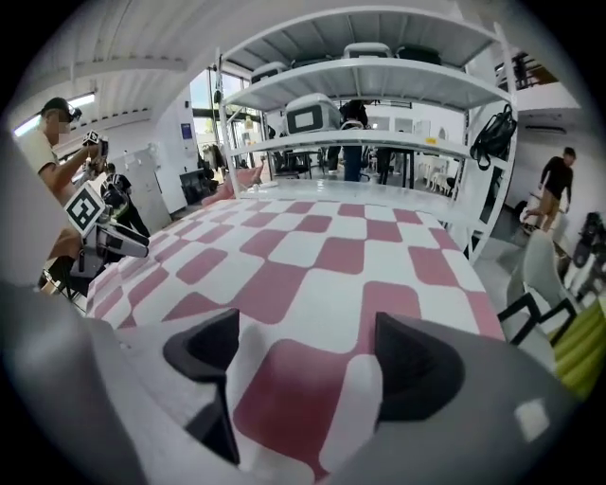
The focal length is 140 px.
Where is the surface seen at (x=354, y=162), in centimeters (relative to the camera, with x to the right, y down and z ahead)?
(74.0, -113.1, 180.2)

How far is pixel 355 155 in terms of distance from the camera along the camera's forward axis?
68.68 inches

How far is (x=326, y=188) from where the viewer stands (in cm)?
111.6

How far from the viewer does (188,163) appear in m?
3.099

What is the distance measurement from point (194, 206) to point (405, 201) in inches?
162.59

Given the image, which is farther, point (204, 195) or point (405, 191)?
point (204, 195)

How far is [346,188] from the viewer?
110.9 cm

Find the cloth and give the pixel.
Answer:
[322,246]

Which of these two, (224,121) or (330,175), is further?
(330,175)

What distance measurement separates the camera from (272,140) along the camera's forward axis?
0.819 metres

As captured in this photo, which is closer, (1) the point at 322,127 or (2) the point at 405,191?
(1) the point at 322,127

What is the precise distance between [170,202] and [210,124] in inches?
121.06

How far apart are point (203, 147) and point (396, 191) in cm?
519.2

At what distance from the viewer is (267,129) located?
1305 millimetres

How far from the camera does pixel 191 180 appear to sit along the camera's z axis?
10.305 feet

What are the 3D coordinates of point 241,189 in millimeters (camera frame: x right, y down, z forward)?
(-582, -508, 1277)

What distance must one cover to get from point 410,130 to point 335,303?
25.113 ft

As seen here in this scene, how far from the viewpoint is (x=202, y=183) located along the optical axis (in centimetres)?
346.8
